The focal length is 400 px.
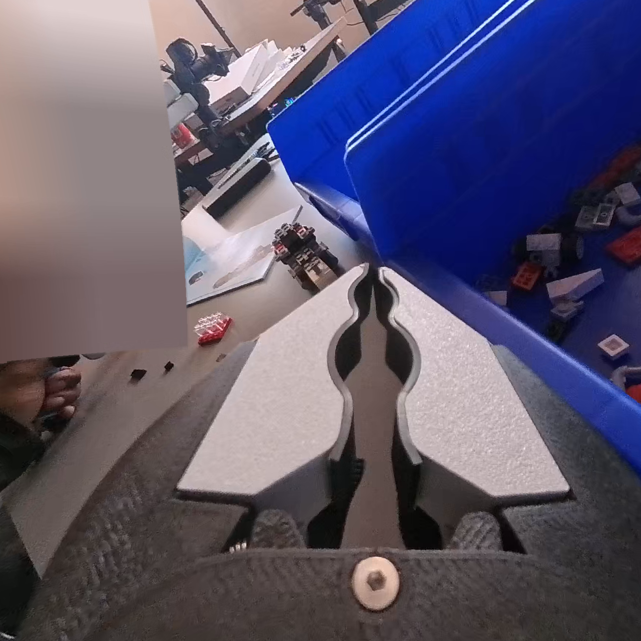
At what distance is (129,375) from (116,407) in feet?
0.149

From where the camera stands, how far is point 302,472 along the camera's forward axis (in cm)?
6.9

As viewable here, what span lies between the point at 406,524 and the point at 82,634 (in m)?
0.135

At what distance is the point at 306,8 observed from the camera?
2.823m

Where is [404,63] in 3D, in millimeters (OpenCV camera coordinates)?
(83, -247, 368)

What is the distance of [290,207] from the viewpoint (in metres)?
0.510

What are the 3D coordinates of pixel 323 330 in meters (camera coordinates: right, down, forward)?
(0.002, 0.002, 0.102)

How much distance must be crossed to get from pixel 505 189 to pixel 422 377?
159 millimetres

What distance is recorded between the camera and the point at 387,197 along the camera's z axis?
18.9cm

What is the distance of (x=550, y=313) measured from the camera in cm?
17.5

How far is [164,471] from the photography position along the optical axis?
73mm

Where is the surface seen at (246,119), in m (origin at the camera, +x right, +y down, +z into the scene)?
(-0.230, -0.676, 1.370)

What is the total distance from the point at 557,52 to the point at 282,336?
195 millimetres

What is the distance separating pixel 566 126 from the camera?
0.190 meters

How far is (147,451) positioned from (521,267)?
0.187 meters

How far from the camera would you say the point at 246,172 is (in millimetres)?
673

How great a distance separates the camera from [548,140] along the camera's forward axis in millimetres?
191
